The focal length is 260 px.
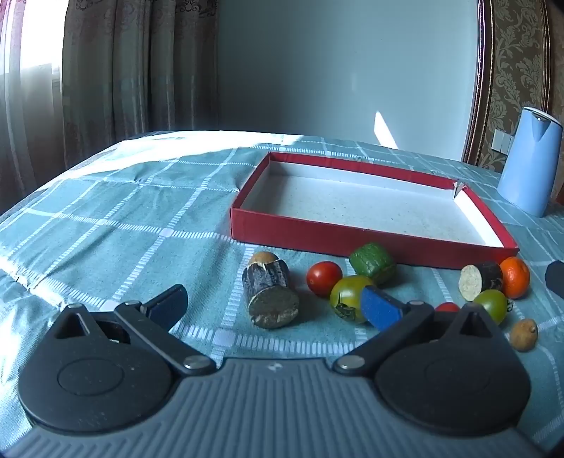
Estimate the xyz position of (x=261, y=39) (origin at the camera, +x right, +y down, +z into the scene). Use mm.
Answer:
(-64, -867, 1014)

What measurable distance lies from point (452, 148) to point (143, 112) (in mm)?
1263

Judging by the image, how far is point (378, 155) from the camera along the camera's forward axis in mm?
538

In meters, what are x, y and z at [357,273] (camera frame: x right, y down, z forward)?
(0.066, 0.040, 0.201)

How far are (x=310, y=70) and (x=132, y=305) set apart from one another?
3.900 feet

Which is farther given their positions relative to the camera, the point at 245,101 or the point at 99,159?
the point at 245,101

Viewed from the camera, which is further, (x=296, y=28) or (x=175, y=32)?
(x=296, y=28)

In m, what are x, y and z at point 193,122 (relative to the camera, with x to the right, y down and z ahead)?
(-0.391, -0.484, 1.152)

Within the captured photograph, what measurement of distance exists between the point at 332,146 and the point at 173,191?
1.265 feet

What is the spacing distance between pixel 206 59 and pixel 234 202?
1.209m

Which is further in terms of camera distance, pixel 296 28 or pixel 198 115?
pixel 198 115

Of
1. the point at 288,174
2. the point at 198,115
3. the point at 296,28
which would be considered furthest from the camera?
the point at 198,115

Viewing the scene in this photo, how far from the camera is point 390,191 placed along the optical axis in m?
0.358

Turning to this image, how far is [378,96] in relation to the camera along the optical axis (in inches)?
37.98

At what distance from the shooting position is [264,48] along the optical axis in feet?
3.384

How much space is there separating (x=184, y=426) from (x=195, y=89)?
4.292ft

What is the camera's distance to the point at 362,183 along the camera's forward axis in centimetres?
36.9

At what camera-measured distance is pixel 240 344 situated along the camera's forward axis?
0.489 feet

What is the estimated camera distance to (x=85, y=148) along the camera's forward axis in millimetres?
717

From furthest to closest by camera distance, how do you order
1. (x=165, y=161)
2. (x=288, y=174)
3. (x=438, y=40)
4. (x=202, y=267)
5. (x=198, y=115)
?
(x=198, y=115) → (x=438, y=40) → (x=165, y=161) → (x=288, y=174) → (x=202, y=267)

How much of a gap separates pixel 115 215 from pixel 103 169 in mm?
198

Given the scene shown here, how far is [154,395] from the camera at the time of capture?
4.6 centimetres

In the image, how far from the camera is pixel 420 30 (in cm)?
74.9
